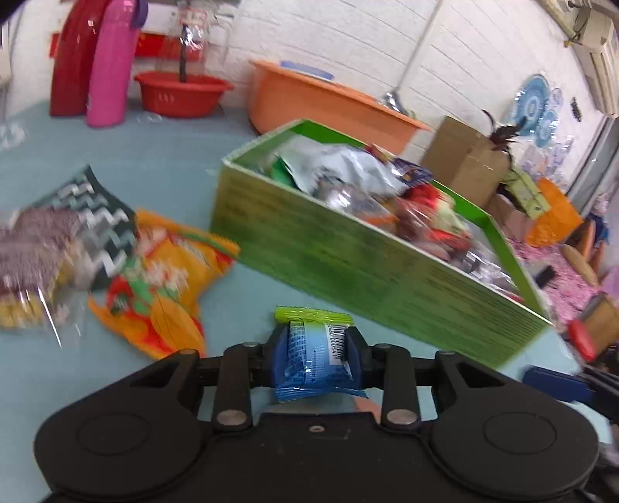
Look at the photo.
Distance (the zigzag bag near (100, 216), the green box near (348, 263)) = 19 centimetres.
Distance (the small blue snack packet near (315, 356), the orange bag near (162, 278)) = 8 centimetres.
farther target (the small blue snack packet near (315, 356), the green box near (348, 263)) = The green box.
